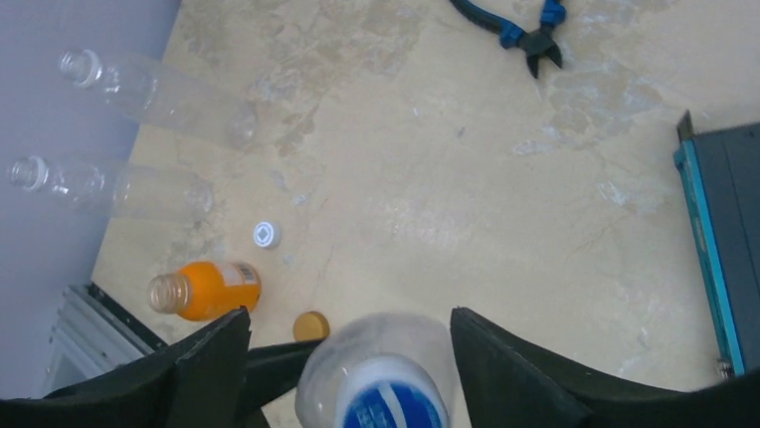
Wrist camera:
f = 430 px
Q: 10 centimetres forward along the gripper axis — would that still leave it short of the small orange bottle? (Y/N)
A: Y.
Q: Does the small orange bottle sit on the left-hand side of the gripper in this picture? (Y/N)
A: Y.
